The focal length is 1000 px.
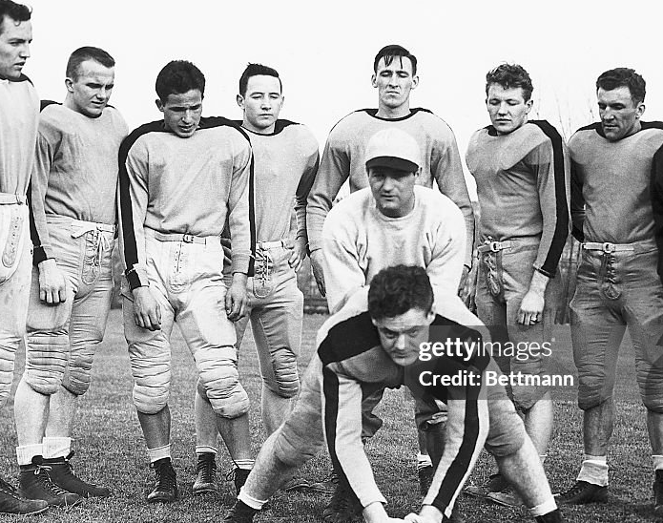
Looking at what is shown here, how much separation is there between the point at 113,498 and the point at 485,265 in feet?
9.17

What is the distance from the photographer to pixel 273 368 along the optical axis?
6816 millimetres

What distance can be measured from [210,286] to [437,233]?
1641 millimetres

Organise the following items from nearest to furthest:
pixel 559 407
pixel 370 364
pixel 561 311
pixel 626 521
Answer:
pixel 370 364, pixel 626 521, pixel 561 311, pixel 559 407

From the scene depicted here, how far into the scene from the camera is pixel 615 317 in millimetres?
6335

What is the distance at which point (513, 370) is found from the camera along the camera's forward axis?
630 cm

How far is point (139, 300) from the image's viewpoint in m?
6.17

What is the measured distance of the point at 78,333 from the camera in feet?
21.5

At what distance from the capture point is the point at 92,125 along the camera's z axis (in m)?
6.51

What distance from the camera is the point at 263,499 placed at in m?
5.28

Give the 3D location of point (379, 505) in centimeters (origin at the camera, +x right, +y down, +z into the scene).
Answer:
(22, 113, 468)

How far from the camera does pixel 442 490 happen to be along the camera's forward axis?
15.4 ft

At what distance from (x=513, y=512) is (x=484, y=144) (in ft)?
7.55

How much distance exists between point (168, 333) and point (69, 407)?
843 millimetres

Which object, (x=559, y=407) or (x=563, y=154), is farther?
(x=559, y=407)

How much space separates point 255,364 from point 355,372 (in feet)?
43.1

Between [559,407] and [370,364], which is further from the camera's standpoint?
[559,407]

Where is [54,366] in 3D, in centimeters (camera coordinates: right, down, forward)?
(-176, 66, 636)

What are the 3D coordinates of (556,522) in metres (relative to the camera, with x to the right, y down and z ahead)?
(1.10, 1.27, 4.95)

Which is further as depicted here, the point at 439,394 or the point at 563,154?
the point at 563,154

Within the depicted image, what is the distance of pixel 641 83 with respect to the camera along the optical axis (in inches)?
247

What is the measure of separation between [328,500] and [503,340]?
1.50 meters

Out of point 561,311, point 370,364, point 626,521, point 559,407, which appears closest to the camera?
point 370,364
